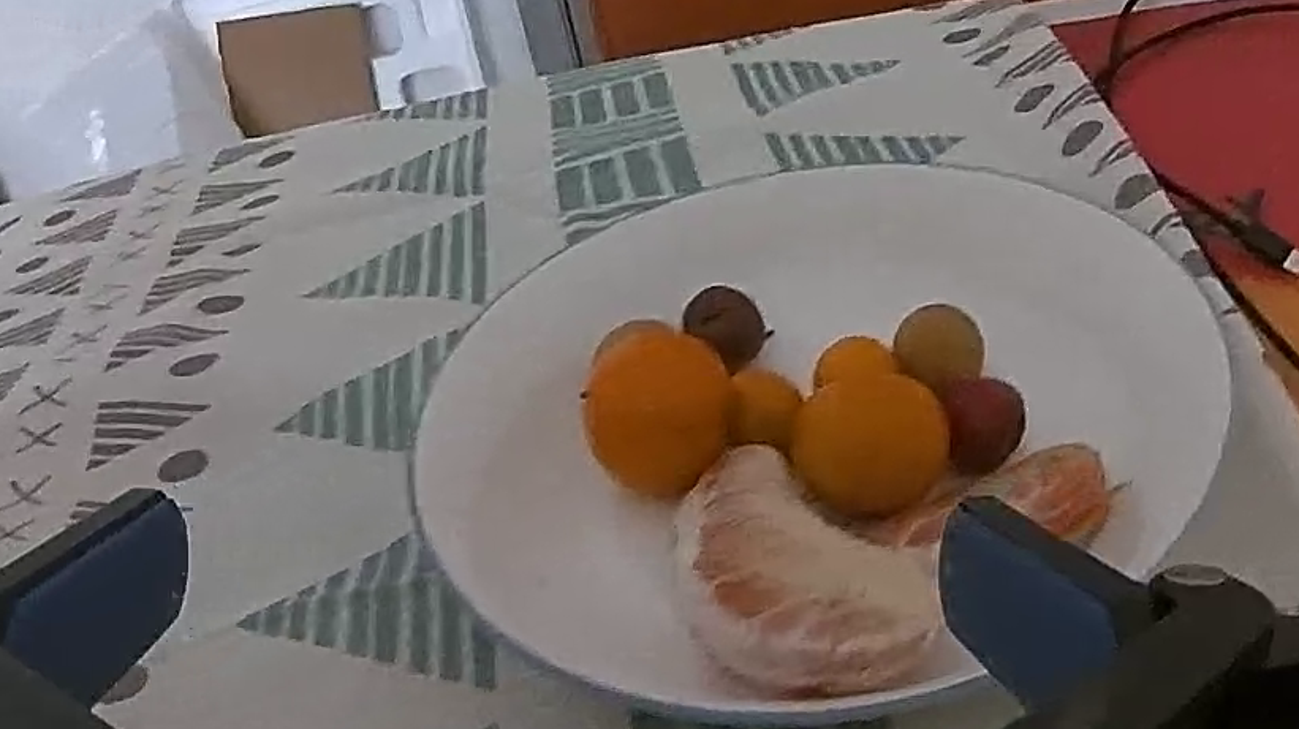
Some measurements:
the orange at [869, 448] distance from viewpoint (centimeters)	27.0
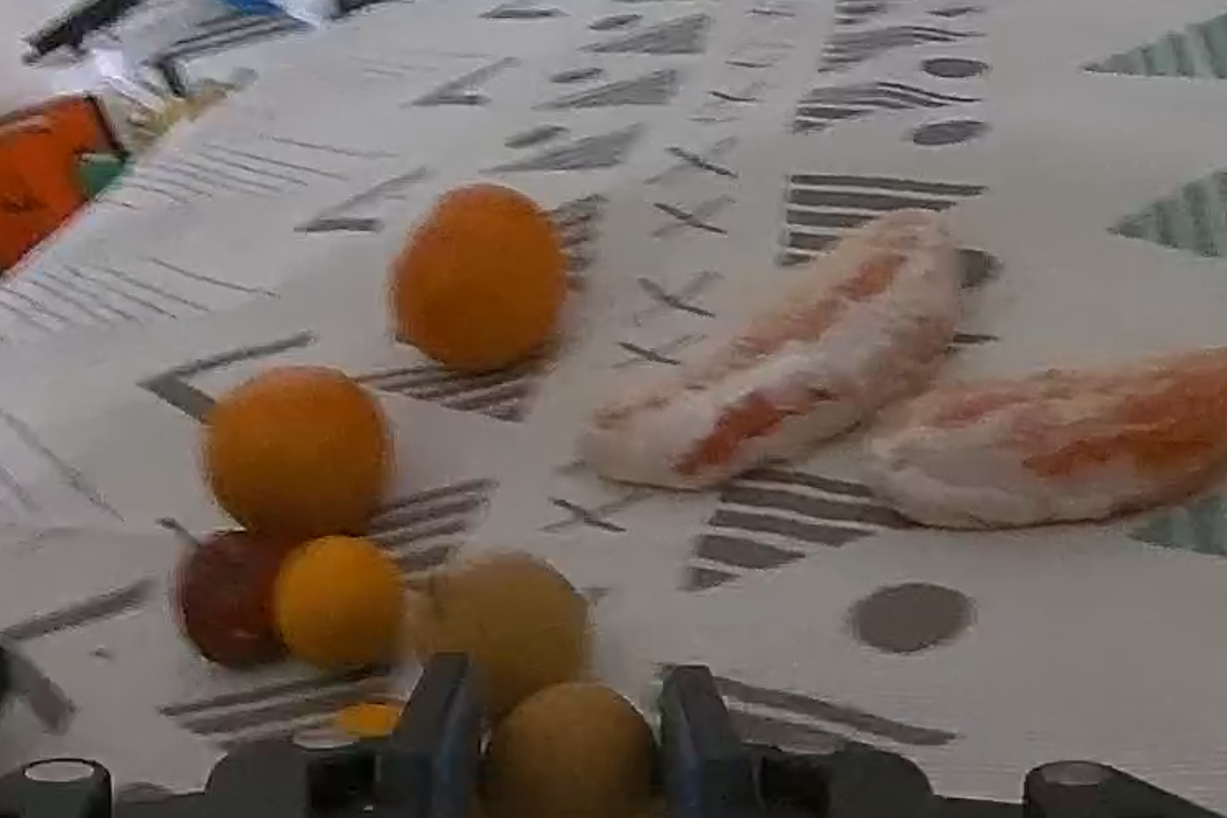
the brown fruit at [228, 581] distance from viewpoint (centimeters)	22.0
